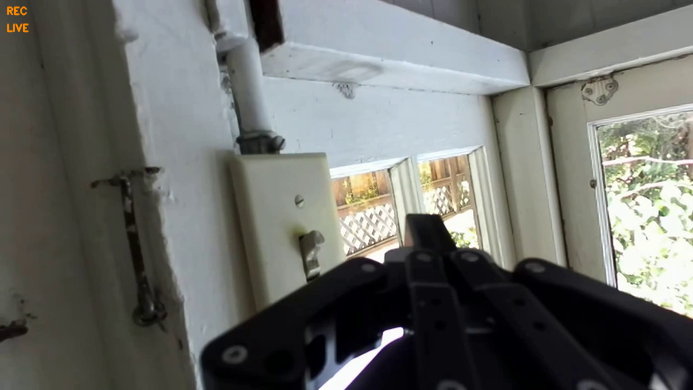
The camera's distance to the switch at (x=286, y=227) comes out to 0.199 meters.
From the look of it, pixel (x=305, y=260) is 0.204 meters from the camera.
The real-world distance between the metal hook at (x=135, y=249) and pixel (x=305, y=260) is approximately 0.077 meters.
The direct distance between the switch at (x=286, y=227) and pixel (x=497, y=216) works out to 0.419 meters.
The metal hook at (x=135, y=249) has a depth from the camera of 0.166 meters.
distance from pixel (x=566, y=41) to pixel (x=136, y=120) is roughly 0.548 meters
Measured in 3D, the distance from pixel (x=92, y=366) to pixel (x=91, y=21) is 0.158 meters.
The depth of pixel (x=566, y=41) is 0.524 meters.
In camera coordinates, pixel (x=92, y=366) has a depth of 0.192 meters.
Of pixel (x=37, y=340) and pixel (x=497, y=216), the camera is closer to pixel (x=37, y=340).
